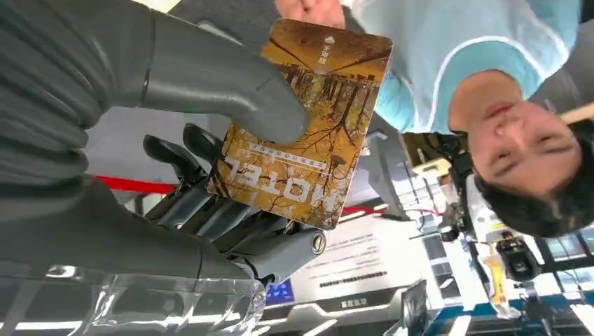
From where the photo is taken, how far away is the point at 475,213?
168.5 cm

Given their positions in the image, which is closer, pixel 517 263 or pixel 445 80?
pixel 445 80

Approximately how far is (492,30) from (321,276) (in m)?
7.188

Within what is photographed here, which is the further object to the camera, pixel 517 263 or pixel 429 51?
pixel 517 263

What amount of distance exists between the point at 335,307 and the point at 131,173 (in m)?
5.597

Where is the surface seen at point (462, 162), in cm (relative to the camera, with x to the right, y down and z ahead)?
(98.5, -4.5, 179.9)

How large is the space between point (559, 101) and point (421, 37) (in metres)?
2.003

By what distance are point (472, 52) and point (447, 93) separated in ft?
0.292

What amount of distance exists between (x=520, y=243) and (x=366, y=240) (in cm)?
545.6

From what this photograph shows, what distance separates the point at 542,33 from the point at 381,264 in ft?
22.034

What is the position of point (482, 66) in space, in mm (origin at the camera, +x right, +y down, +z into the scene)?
(373, -208, 604)

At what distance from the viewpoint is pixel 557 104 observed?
78.87 inches

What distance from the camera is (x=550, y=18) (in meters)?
0.562

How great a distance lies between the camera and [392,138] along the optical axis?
364.8 cm

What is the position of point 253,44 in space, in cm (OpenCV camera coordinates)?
(-25.3, -71.9, 172.5)

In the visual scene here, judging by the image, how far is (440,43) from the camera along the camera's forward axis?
2.075 ft

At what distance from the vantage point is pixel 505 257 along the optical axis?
64.97 inches

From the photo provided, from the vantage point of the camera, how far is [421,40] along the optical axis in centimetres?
65.7

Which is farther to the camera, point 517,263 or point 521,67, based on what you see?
point 517,263

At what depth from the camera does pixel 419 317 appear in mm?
4544

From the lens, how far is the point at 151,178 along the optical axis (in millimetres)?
3035
